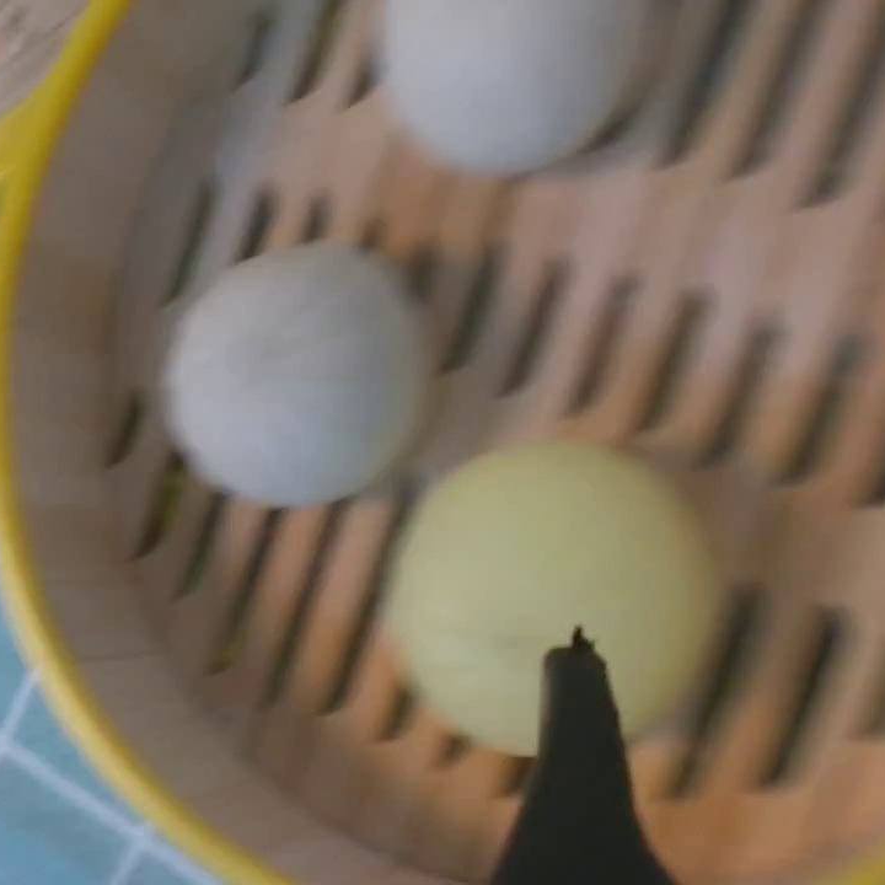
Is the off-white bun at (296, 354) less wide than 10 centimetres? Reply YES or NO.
YES
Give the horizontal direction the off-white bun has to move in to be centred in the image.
right
